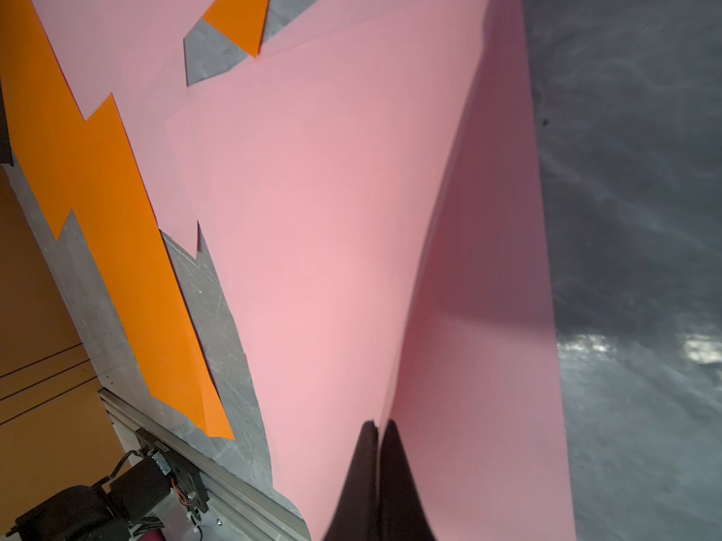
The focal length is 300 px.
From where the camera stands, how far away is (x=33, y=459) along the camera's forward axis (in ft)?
2.014

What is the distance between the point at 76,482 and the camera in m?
0.662

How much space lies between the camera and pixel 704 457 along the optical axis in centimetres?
9.1

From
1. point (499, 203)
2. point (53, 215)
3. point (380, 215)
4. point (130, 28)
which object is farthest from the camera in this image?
point (53, 215)

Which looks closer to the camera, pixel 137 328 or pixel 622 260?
pixel 622 260

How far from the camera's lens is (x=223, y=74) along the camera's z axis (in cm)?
16.4

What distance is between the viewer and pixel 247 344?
0.238 m

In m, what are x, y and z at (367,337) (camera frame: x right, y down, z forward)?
(0.004, 0.033, 0.160)

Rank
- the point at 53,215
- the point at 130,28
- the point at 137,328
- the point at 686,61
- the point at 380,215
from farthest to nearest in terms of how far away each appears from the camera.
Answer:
the point at 53,215 → the point at 137,328 → the point at 130,28 → the point at 380,215 → the point at 686,61

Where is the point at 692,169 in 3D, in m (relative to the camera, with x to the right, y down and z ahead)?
(0.087, -0.025, 0.073)

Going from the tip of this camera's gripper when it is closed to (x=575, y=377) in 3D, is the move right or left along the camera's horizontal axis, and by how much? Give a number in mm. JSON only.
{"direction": "right", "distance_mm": 71}

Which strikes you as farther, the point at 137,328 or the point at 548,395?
the point at 137,328

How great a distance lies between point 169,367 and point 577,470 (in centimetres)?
38.4

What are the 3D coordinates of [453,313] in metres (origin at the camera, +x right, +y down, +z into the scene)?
(0.039, 0.017, 0.127)

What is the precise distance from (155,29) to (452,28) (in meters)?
0.187

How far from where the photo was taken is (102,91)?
249 millimetres

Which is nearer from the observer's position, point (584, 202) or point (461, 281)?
point (584, 202)

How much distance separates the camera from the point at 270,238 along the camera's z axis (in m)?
0.181

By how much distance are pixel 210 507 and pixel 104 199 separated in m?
0.391

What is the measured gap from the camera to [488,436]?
0.444ft

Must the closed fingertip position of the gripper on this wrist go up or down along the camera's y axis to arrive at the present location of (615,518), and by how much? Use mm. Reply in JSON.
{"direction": "down", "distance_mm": 41}

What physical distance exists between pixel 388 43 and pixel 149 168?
0.218 metres

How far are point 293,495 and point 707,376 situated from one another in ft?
0.959

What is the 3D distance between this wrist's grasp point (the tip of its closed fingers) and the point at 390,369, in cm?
6.2

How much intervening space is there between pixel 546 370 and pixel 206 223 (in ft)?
0.711

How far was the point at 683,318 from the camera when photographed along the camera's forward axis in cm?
8.3

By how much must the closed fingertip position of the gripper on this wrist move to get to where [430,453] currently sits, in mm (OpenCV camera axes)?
(30, 41, 64)
